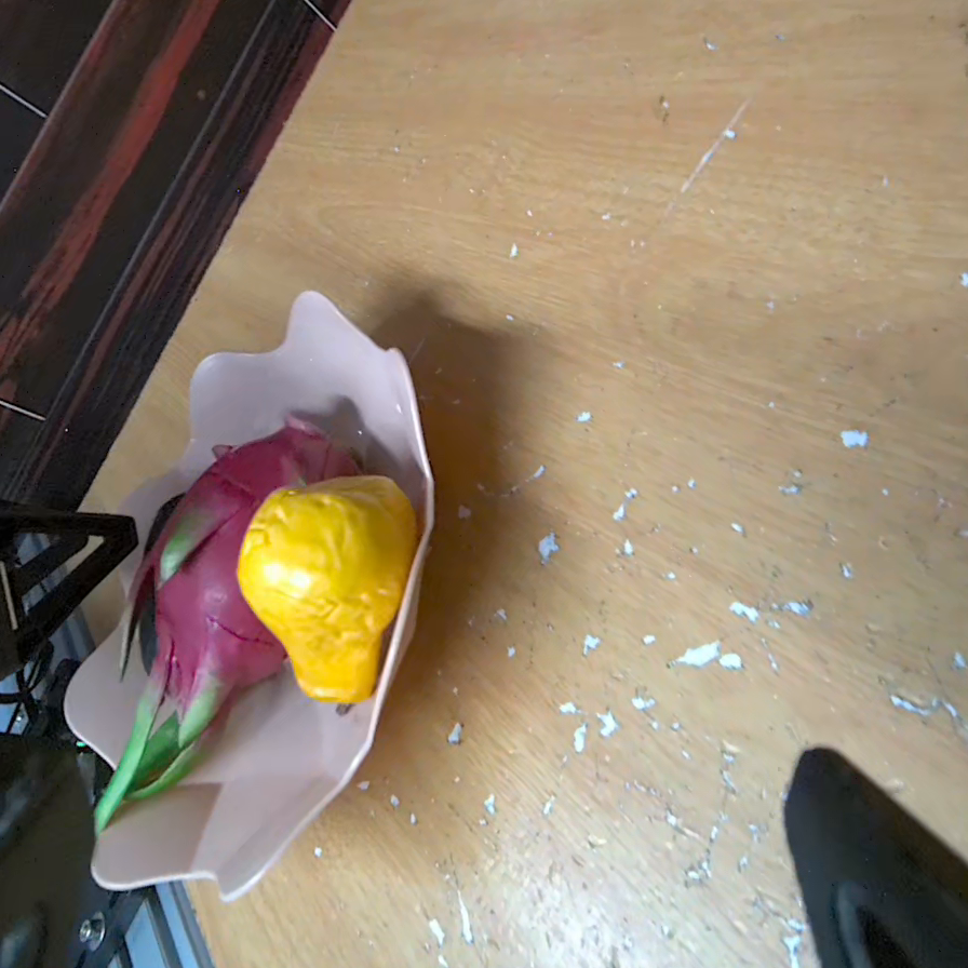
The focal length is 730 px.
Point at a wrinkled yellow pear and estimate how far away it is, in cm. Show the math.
Position in the image: (327, 551)
Opposite edges: (294, 675), (347, 476)
Apparent size = sqrt((347 - 294)**2 + (675 - 476)**2) = 206 px
Actual size ~ 7.3 cm
Depth = focal length * actual size / apparent size = 730 * 7.3 / 206 = 25.9 cm
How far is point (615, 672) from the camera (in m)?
0.253
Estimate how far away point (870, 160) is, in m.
0.262
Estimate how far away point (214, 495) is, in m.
0.309
